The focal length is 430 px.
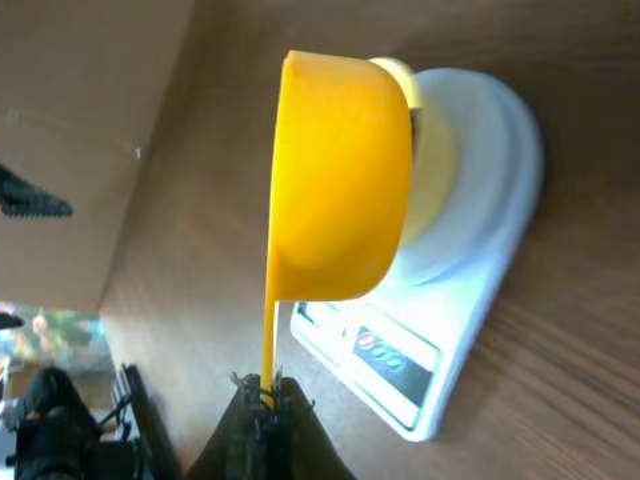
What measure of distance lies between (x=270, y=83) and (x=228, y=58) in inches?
7.09

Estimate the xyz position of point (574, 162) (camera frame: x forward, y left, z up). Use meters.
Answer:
(0.247, -0.136, 0.042)

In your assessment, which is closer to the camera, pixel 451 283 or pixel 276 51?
pixel 451 283

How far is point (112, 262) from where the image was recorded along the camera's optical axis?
37.66 inches

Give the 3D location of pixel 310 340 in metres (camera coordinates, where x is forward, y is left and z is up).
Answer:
(0.353, 0.009, -0.082)

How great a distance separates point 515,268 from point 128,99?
0.90 m

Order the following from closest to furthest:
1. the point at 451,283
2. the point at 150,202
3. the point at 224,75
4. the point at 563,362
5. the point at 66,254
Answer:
the point at 563,362 → the point at 451,283 → the point at 224,75 → the point at 150,202 → the point at 66,254

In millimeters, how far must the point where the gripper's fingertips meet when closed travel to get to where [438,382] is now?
183

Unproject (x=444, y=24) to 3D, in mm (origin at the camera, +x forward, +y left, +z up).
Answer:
(342, -95, 166)

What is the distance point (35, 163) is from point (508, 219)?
3.048ft

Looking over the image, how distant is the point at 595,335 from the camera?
220 millimetres

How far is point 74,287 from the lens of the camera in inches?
37.11

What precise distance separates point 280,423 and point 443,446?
0.23m

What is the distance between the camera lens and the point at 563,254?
240mm

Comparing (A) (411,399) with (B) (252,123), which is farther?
(B) (252,123)

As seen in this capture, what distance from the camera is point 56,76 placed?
824 millimetres

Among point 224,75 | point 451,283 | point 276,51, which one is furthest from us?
point 224,75

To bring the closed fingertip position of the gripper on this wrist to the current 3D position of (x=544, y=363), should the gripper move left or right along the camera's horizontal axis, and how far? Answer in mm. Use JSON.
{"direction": "right", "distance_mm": 125}

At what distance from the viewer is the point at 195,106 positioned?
29.84 inches

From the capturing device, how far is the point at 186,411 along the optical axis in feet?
1.71

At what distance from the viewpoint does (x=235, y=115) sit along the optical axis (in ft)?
2.00

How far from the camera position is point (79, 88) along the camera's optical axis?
85.2cm

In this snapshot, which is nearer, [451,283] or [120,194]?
[451,283]

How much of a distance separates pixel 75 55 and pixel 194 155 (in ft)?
1.29

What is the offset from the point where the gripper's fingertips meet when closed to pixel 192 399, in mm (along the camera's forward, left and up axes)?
(421, 146, -160)

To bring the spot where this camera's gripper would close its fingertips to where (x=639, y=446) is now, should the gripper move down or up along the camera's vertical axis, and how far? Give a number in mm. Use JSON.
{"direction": "down", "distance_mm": 54}

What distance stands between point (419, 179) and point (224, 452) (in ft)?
0.62
